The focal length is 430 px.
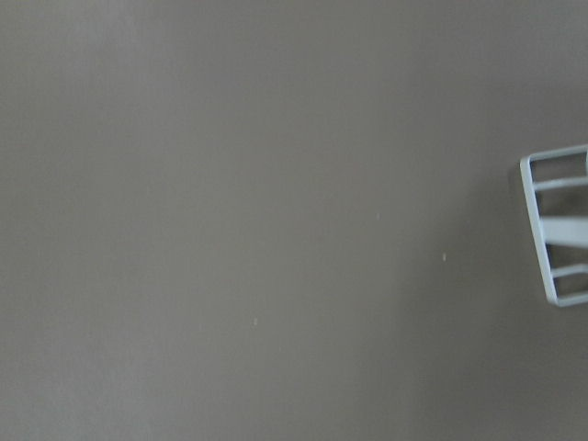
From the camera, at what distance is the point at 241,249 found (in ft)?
1.237

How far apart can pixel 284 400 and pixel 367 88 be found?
0.283 m

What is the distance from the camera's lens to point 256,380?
1.246ft

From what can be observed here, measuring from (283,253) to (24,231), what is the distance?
9.17 inches

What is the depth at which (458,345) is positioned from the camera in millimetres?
374

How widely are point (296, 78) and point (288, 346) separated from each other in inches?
9.28

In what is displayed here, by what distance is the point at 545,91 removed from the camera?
36.6 centimetres

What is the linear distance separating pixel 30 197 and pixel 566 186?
466 millimetres

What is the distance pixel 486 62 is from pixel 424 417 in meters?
0.315

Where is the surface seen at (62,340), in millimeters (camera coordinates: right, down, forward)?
(-209, 106, 383)

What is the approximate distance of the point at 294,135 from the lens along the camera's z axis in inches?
14.69

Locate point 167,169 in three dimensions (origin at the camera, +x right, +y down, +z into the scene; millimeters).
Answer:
(-112, -47, 377)

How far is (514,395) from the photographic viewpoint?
1.227 ft

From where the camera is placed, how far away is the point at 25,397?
0.385 meters

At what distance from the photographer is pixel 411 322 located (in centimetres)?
37.5

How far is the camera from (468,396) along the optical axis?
375 millimetres

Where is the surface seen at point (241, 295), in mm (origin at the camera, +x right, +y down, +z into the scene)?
(-47, 64, 378)

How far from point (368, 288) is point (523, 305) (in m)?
0.135
